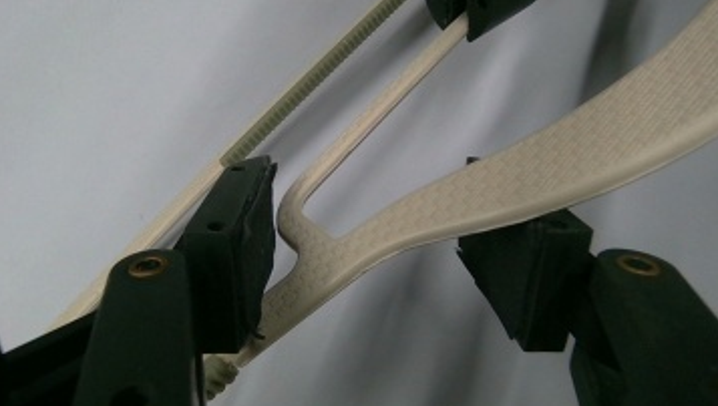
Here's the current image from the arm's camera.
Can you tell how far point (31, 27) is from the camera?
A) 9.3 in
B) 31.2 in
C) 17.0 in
A

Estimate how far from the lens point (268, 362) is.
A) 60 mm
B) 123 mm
B

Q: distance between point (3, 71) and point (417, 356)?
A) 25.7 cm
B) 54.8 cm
A

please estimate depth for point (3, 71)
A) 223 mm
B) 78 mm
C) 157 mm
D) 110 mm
A

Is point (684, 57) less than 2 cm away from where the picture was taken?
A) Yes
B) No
B

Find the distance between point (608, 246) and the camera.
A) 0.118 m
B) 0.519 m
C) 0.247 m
A

